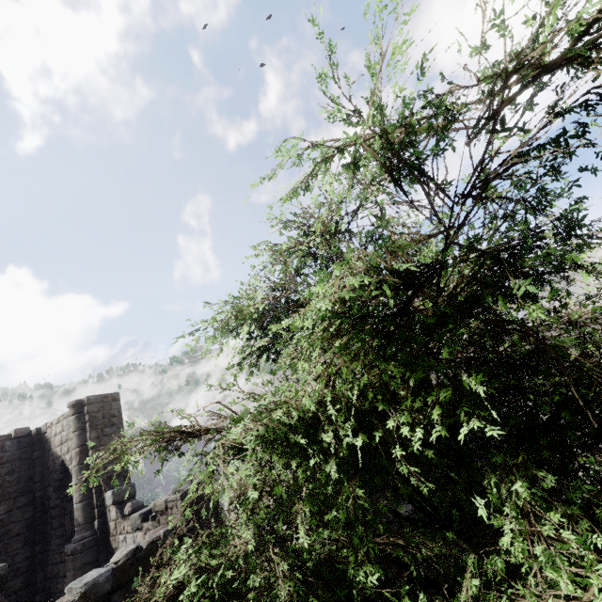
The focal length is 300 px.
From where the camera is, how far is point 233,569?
4.77 m

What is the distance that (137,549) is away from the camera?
7559mm

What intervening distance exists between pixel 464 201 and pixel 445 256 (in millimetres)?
362

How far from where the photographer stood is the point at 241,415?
3213 millimetres

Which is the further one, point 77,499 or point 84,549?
point 77,499

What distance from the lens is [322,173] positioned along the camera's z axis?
199 centimetres

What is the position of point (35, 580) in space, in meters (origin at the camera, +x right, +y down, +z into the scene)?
(-10.61, 11.17, 12.02)

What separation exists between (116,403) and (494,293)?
1458cm

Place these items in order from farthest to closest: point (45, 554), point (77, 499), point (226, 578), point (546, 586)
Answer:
point (45, 554), point (77, 499), point (226, 578), point (546, 586)

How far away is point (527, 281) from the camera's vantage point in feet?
5.33

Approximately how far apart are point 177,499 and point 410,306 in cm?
940

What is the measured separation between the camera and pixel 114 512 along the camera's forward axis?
10484 millimetres

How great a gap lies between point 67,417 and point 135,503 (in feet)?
17.5

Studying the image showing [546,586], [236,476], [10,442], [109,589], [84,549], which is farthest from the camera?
[236,476]

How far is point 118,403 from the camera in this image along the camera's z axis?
42.0 ft

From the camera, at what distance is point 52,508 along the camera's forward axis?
12.6m

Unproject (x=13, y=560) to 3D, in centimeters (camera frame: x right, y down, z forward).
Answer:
(-1137, 1026, 1191)

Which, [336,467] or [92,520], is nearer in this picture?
[336,467]

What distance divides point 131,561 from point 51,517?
8557 millimetres

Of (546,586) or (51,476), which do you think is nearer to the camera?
(546,586)

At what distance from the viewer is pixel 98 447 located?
454 inches

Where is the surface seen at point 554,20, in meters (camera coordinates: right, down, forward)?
(1.02, -1.13, 1.21)

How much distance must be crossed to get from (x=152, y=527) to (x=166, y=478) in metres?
80.4
